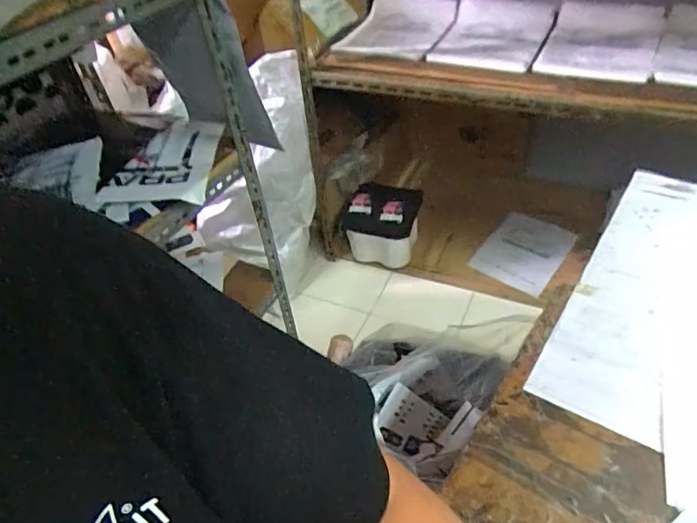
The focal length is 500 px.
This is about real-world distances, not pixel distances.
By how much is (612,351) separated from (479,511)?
0.789 feet

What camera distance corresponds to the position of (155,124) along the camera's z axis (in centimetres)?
110.0

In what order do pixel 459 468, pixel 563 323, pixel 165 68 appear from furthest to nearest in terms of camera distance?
pixel 165 68, pixel 563 323, pixel 459 468

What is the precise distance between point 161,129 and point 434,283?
1068 millimetres

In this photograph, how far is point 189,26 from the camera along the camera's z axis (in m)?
0.864

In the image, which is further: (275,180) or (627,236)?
(275,180)

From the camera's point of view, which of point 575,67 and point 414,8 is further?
point 414,8

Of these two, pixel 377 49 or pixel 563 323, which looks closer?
pixel 563 323

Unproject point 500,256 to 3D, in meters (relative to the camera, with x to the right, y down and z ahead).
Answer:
(0.576, -0.019, 1.882)

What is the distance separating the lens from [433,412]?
2.890ft

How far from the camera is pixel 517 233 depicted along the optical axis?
1967mm

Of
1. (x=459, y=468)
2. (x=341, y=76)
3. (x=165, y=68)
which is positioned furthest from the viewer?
(x=341, y=76)

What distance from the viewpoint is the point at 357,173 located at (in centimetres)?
197.9

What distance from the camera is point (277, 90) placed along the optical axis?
150.7 centimetres

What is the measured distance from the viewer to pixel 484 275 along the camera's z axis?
5.934 feet

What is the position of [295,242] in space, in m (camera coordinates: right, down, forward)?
(-0.178, -0.064, 1.706)

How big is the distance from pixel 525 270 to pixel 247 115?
117.1 cm

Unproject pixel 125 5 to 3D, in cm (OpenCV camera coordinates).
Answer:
(-33.1, -38.0, 77.5)

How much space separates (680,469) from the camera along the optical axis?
451 millimetres

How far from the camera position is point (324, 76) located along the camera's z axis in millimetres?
1490

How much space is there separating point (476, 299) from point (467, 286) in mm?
69

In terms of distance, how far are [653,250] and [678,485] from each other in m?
0.321

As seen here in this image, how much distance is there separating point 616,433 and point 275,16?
155.5 cm
